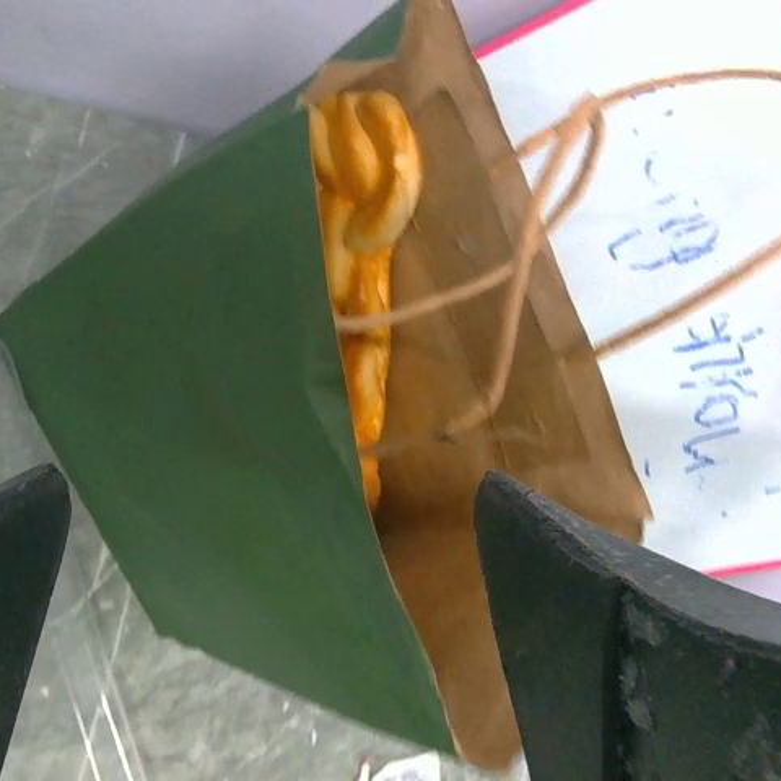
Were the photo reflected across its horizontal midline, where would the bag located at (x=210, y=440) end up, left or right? left
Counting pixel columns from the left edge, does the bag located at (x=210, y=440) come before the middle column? yes
